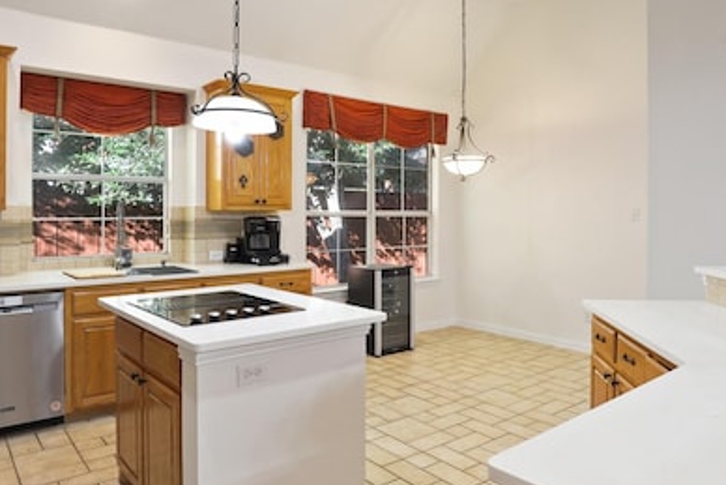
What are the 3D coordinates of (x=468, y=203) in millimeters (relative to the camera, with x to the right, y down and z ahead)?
(1274, -484, 6643)

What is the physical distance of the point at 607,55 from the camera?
5050mm

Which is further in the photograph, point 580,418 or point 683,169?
point 683,169

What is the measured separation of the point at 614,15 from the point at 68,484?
5.39 m

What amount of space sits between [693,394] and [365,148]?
4912mm

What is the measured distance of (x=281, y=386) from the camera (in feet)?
7.35

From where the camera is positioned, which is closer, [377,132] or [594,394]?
[594,394]

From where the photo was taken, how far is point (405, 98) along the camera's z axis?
618 centimetres

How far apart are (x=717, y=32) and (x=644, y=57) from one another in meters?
0.62

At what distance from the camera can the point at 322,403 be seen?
235 centimetres

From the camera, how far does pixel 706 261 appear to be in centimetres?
475

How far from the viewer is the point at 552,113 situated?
5588 mm

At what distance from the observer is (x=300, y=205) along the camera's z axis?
551 cm

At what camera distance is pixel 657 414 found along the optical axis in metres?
1.37

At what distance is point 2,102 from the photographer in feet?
12.2

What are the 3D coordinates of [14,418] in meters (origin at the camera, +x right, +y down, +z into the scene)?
(-2.10, 1.05, 3.60)

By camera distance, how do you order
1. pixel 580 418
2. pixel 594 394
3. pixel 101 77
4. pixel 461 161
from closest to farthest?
pixel 580 418 < pixel 594 394 < pixel 101 77 < pixel 461 161

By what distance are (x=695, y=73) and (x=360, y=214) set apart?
11.3 ft

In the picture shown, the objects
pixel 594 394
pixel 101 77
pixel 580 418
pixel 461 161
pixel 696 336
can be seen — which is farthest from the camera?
pixel 461 161

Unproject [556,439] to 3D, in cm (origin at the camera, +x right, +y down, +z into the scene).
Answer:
(42, 42, 124)

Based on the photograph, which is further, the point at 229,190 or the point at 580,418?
the point at 229,190

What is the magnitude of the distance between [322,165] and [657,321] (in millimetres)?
3957

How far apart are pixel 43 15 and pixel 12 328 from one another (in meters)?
2.22
